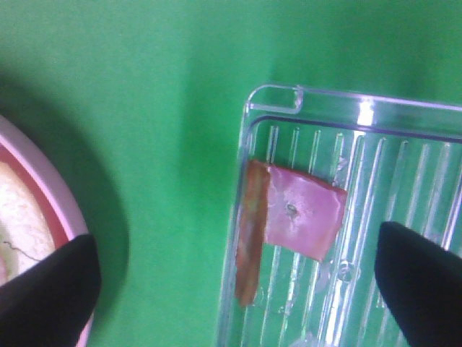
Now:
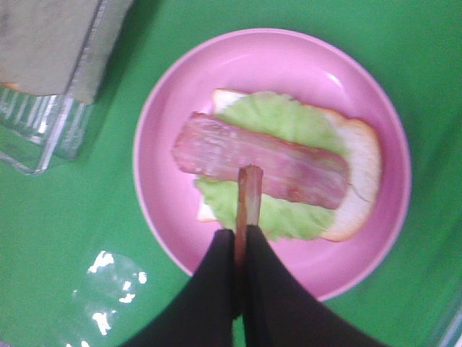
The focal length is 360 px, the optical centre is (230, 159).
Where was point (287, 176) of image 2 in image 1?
out of view
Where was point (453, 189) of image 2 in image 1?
[175, 190]
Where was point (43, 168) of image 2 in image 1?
out of view
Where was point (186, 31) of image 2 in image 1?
out of view
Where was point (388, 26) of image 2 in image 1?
out of view
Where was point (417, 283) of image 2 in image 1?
[186, 317]
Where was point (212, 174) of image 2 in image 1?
out of view
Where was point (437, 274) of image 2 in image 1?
[203, 299]
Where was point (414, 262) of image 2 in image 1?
[172, 295]
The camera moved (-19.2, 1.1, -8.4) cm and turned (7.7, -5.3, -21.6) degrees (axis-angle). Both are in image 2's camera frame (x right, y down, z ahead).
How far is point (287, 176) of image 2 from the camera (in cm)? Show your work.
Match in image 1: out of view, so can't triangulate
Estimated depth ≈ 27.1 cm
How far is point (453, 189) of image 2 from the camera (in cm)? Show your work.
Match in image 1: (175, 190)
Lens distortion: small
Corrected for the turn = (175, 190) rotated by (-7.7, 5.3, 21.6) degrees = (191, 221)
Shift in x = 191 − 453 = -262 px
Pixels from centre = 191 − 230 = -39 px
Depth = (focal length × move right − pixels from centre × move ahead) ÷ shift = (360 × (-19.2) − (-39) × (-8.4)) ÷ (-262) = (-6912 − 327.6) ÷ (-262) = -7239.6 ÷ (-262) = 27.6 cm
